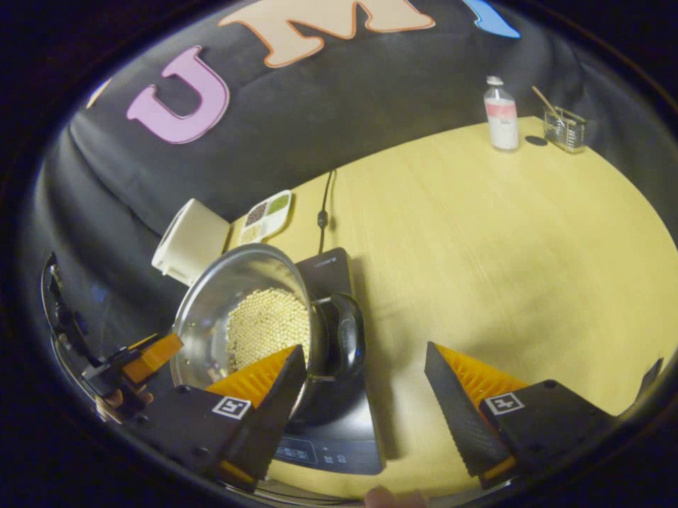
Tell me the distance from the viewpoint to point (191,144). Answer in millimetres. Just the number.
495
At what distance from the camera does point (307,104) appear in millimetres? Just the number.
479
Depth reading at point (342,106) in millimetres? Just the number.
494
What's the z-distance of point (361,141) from the camera in millimetres? Just the number.
591
If I'm looking through this camera, how far away is point (415,109) in millimetres? Just the number.
495
